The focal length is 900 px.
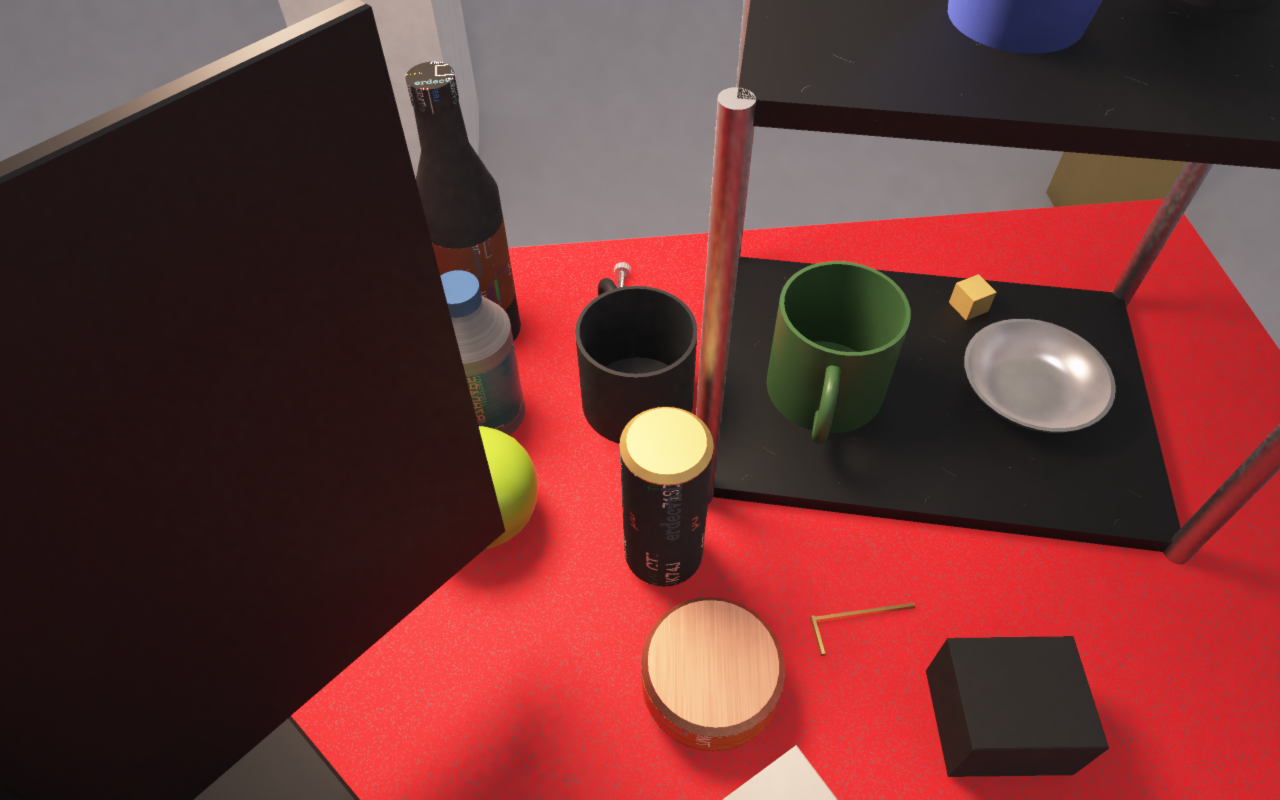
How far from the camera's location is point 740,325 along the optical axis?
72.0 centimetres

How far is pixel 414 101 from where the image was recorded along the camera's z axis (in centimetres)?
55.8

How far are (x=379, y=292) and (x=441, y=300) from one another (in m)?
0.033

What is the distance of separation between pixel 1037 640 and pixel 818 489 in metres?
0.169

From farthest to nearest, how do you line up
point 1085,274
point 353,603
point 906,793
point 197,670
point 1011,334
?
point 1085,274
point 1011,334
point 906,793
point 353,603
point 197,670

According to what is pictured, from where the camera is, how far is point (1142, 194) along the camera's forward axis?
2075 mm

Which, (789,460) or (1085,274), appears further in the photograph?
(1085,274)

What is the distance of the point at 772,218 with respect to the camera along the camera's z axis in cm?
219.5

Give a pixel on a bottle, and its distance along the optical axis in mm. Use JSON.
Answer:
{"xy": [459, 190], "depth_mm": 600}

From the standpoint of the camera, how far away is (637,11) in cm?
277.8

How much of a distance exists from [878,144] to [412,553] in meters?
2.182

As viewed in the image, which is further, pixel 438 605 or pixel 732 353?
pixel 732 353

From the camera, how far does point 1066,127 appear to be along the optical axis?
1.220 ft

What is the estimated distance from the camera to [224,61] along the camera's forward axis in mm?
250

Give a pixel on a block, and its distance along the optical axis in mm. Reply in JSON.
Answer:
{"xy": [972, 297], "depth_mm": 707}

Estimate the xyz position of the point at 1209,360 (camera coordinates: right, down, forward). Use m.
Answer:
(0.449, -0.031, 0.712)

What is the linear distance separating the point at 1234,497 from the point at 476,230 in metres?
0.507

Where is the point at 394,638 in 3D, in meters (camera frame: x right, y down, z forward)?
(-0.157, 0.153, 0.577)

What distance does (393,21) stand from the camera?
5.662 feet
